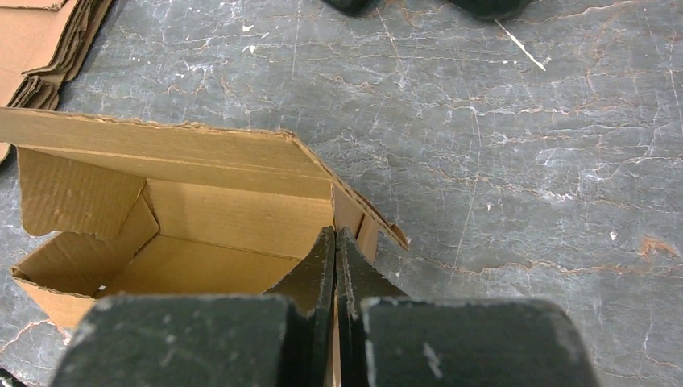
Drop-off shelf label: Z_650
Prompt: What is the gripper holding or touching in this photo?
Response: A cardboard box's edge

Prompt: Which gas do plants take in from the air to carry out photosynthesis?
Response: Carbon dioxide

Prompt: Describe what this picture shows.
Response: A dark two-fingered gripper is at an open cardboard box on a grey, veined stone-like surface, with stacked cardboard at the upper left and dark objects at the top edge.

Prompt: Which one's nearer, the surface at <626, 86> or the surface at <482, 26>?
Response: The surface at <626, 86>.

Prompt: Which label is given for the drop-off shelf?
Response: Z_650

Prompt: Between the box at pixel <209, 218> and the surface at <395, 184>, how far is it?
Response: 13.8 centimeters.

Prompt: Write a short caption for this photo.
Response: A robot gripper reaches down to a piece of brown cardboard on a cracked grey floor.

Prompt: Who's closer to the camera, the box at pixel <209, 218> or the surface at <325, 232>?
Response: The surface at <325, 232>.

